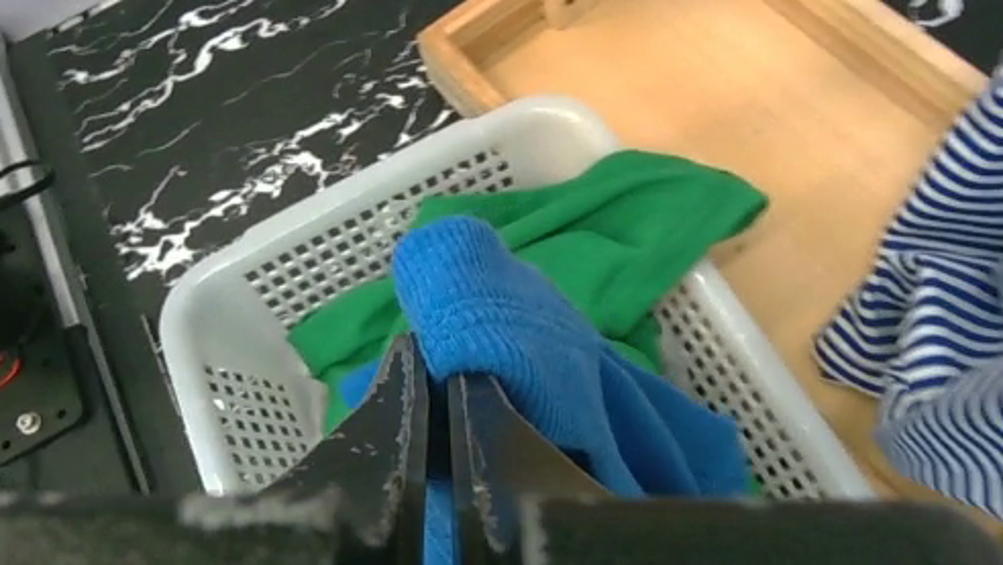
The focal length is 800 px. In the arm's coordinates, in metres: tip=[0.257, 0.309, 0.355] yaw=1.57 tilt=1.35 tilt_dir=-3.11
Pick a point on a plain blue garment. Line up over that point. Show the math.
Plain blue garment: at (486, 315)
Going straight down, the gripper lands at: (440, 357)
Gap right in the image ≈ 0.010 m
Gap up in the image ≈ -0.001 m
Image right, in the arm's axes = (cos(yaw), sin(yaw)) = (cos(1.57), sin(1.57)) = (0.001, 1.000)
Image up, in the arm's axes = (-sin(yaw), cos(yaw)) = (-1.000, 0.001)
Move = gap right · image right + gap up · image up = 0.010 · (0.001, 1.000) + (-0.001) · (-1.000, 0.001) = (0.001, 0.010) m
New position = tip + move = (0.257, 0.309) + (0.001, 0.010) = (0.258, 0.319) m
Distance to move = √(0.001² + 0.010²) = 0.010 m
Lined up before the move (within 0.02 m)? 0.010 < 0.02, so yes
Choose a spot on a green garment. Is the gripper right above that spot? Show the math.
Green garment: at (616, 233)
Going straight down, the gripper lands at: (440, 357)
Gap right in the image ≈ 0.055 m
Gap up in the image ≈ 0.140 m
Image right, in the arm's axes = (cos(yaw), sin(yaw)) = (cos(1.57), sin(1.57)) = (0.001, 1.000)
Image up, in the arm's axes = (-sin(yaw), cos(yaw)) = (-1.000, 0.001)
Move = gap right · image right + gap up · image up = 0.055 · (0.001, 1.000) + 0.140 · (-1.000, 0.001) = (-0.140, 0.055) m
New position = tip + move = (0.257, 0.309) + (-0.140, 0.055) = (0.117, 0.364) m
Distance to move = √((-0.140)² + 0.055²) = 0.150 m
Lined up (within 0.02 m)? 0.150 ≥ 0.02, so no
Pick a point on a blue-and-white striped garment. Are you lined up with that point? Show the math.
Blue-and-white striped garment: at (969, 325)
Going straight down, the gripper lands at: (440, 357)
Gap right in the image ≈ 0.210 m
Gap up in the image ≈ 0.085 m
Image right, in the arm's axes = (cos(yaw), sin(yaw)) = (cos(1.57), sin(1.57)) = (0.001, 1.000)
Image up, in the arm's axes = (-sin(yaw), cos(yaw)) = (-1.000, 0.001)
Move = gap right · image right + gap up · image up = 0.210 · (0.001, 1.000) + 0.085 · (-1.000, 0.001) = (-0.085, 0.210) m
New position = tip + move = (0.257, 0.309) + (-0.085, 0.210) = (0.172, 0.519) m
Distance to move = √((-0.085)² + 0.210²) = 0.227 m
Lined up (within 0.02 m)? 0.227 ≥ 0.02, so no
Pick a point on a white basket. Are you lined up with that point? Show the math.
White basket: at (249, 396)
Going straight down, the gripper lands at: (440, 357)
Gap right in the image ≈ -0.149 m
Gap up in the image ≈ 0.082 m, ignoring height (the point only appears below the landing spot because of the viewpoint)
Image right, in the arm's axes = (cos(yaw), sin(yaw)) = (cos(1.57), sin(1.57)) = (0.001, 1.000)
Image up, in the arm's axes = (-sin(yaw), cos(yaw)) = (-1.000, 0.001)
Move = gap right · image right + gap up · image up = -0.149 · (0.001, 1.000) + 0.082 · (-1.000, 0.001) = (-0.082, -0.149) m
New position = tip + move = (0.257, 0.309) + (-0.082, -0.149) = (0.175, 0.160) m
Distance to move = √((-0.082)² + (-0.149)²) = 0.170 m
Lined up (within 0.02 m)? 0.170 ≥ 0.02, so no
